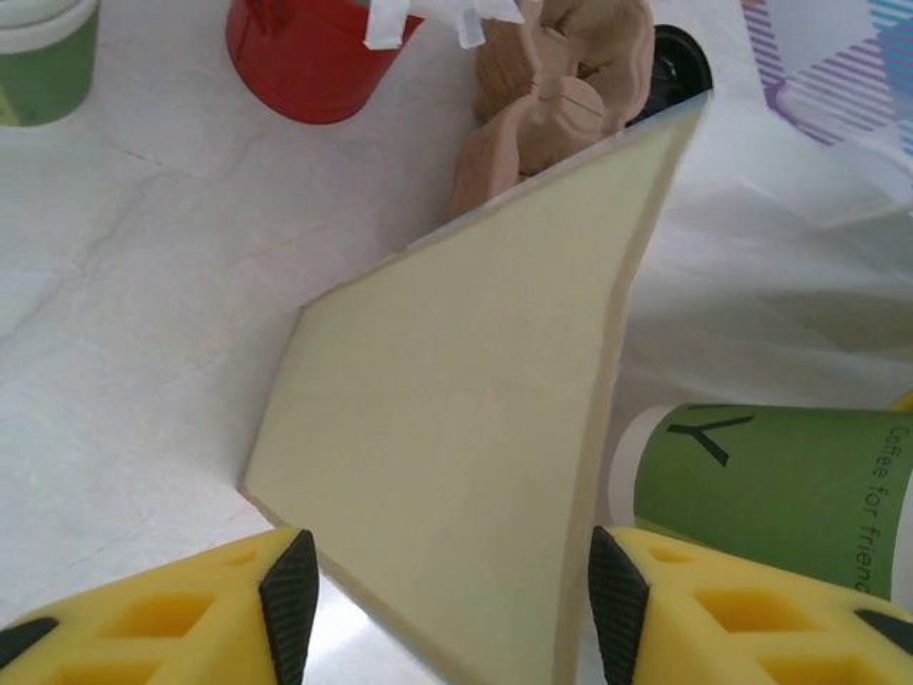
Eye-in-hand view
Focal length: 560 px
Listing the red cup at x=300, y=53 and the green cup at x=803, y=491 by position from left to right, someone accidentally reversed the order. Which ended up first, the red cup at x=300, y=53 or the green cup at x=803, y=491?
[A] the red cup
[B] the green cup
Answer:
[B]
Pushing the green cup at x=803, y=491 over toward the red cup at x=300, y=53: left or right, camera view?
[A] left
[B] right
Answer:
[A]
Moving at the same steady speed straight from the camera, which could the gripper reach first, the red cup at x=300, y=53 or the green cup at x=803, y=491?
[A] the red cup
[B] the green cup
Answer:
[B]
With two side-by-side cameras at this spot, which would have the smaller pixel offset between views: the red cup at x=300, y=53 or the green cup at x=803, y=491?
[A] the green cup
[B] the red cup
Answer:
[B]
